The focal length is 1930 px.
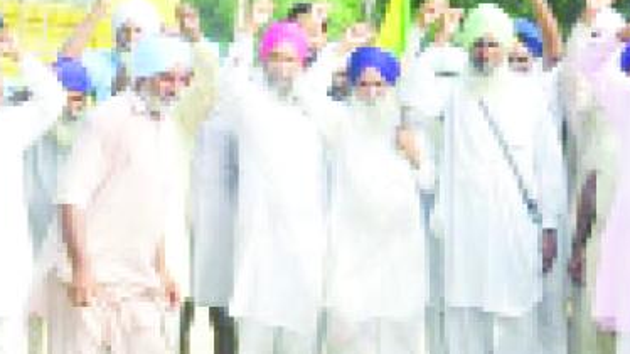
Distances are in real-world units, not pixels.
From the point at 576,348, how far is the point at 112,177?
10.0ft

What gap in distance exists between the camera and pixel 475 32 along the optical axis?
396 inches

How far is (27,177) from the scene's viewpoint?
994 cm

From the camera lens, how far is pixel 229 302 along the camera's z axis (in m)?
9.97

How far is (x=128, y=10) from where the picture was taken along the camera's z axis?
10.4m

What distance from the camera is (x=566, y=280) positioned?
1014 centimetres

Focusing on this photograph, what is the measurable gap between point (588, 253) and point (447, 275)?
83cm

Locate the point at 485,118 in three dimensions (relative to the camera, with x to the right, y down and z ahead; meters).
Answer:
(0.88, -0.30, 10.03)

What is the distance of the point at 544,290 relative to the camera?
1013 centimetres

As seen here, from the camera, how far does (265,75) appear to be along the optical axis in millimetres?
9886

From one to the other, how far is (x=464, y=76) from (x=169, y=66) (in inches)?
98.0

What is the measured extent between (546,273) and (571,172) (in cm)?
60

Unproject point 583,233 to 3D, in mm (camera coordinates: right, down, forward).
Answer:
(1352, 285, 9825)

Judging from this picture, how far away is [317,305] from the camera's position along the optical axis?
9943mm

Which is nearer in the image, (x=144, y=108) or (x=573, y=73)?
(x=144, y=108)

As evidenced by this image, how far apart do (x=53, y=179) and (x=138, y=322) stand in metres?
2.06

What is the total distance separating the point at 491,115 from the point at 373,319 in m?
1.22

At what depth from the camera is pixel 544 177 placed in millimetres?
10065

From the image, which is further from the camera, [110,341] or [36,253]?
[36,253]

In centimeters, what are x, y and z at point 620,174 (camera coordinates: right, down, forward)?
(144, -1, 920)
